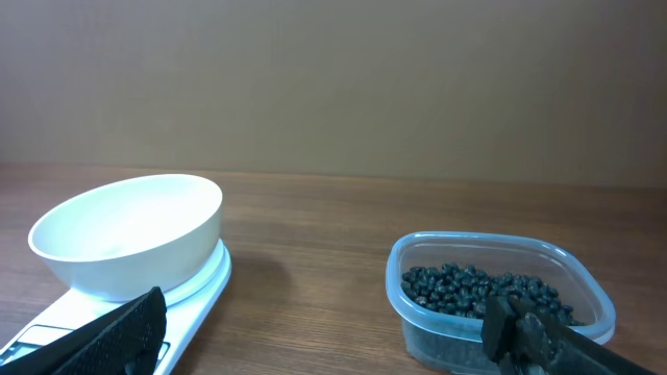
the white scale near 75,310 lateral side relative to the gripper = left
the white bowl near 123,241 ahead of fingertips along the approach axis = 25 cm
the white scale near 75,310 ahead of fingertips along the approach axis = 17 cm
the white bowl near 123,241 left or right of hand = left
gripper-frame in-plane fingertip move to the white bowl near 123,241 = 24 cm left / 14 cm down
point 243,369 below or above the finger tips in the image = below
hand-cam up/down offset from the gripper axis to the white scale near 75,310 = 17 cm down
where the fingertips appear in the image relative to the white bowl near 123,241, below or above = below
